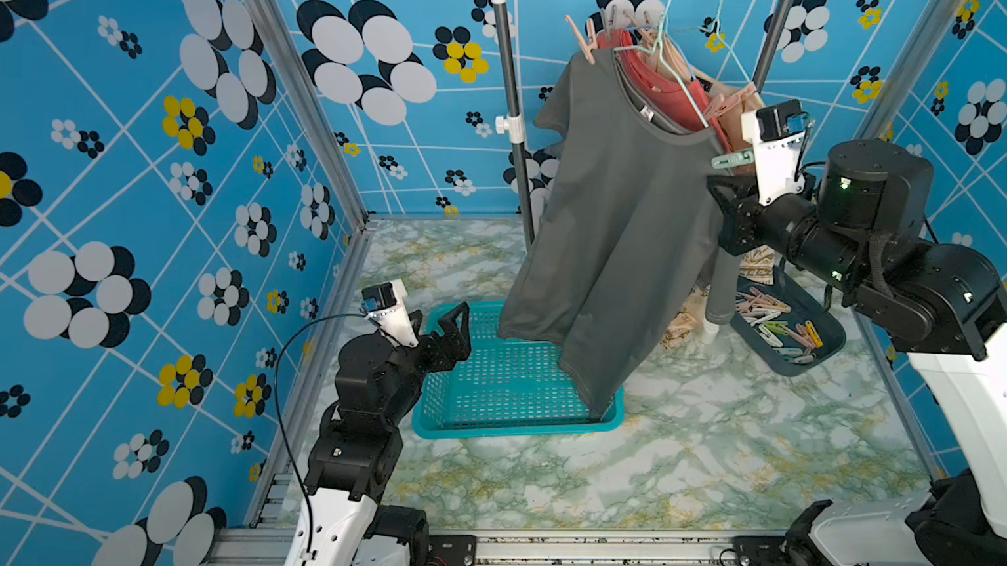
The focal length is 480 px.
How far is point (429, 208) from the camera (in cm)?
125.5
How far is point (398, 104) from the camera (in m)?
1.026
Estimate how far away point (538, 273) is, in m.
0.913
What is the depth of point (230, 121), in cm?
80.1
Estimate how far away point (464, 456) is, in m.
0.863
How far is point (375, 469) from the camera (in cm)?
51.6
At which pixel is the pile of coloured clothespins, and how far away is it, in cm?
(798, 343), 99.9 cm
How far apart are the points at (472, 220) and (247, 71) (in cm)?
55.6
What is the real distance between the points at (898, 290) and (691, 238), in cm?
25.7
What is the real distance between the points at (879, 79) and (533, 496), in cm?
103.9
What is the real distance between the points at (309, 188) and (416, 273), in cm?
29.1
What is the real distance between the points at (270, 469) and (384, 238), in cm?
54.3
